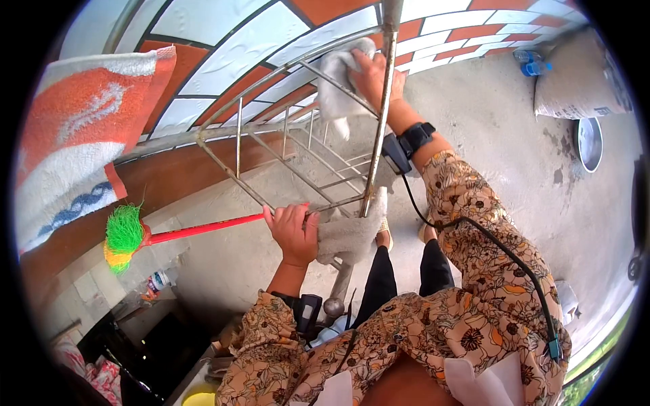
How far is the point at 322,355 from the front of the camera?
0.761 feet

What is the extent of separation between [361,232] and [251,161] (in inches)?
22.70

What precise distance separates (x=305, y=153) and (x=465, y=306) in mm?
969

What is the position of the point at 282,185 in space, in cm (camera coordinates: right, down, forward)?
(-27.3, -11.7, 112.9)

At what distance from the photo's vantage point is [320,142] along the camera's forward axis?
36.70 inches

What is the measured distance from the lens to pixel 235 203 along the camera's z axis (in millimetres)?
1247

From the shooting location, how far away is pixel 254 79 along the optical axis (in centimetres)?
30.0

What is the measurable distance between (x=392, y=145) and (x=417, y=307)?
0.247m

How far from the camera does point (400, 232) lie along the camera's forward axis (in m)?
1.019

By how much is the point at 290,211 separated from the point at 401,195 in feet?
2.383

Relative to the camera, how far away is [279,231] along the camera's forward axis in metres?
0.342

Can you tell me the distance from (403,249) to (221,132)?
38.62 inches

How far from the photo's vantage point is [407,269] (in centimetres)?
107.4

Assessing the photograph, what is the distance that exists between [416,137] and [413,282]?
1.036 metres

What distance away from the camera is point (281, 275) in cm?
34.7

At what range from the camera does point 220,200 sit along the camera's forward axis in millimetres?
1324

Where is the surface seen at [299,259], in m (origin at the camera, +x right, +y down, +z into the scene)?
(-0.055, 0.091, 0.345)

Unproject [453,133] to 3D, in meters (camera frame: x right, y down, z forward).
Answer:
(0.557, -0.336, 0.789)
